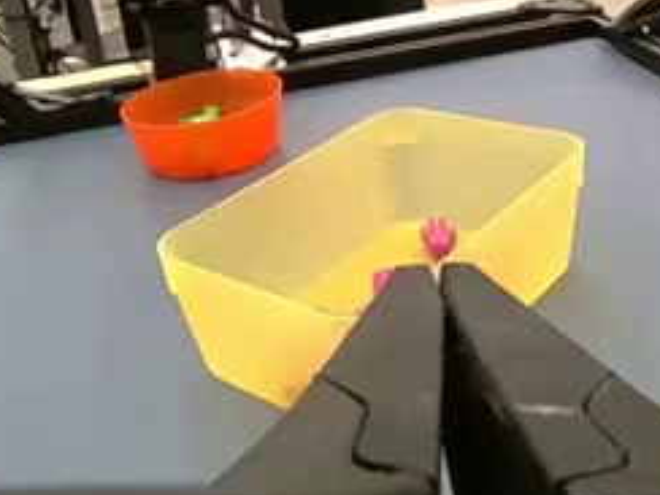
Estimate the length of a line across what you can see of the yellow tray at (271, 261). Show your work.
Real size ~ 19.8 cm
Opposite edges: (187, 321), (583, 154)
Size in pixels = sqrt((583 - 187)**2 + (321 - 154)**2) = 430 px
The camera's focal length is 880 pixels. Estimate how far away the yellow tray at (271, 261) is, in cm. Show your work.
Distance = focal length * real size / size in pixels = 880 * 19.8 / 430 = 40.5 cm
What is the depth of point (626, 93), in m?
0.658
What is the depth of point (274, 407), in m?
0.377
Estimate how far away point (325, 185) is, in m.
0.470
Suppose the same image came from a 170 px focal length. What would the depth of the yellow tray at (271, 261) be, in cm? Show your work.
Distance = focal length * real size / size in pixels = 170 * 19.8 / 430 = 7.8 cm
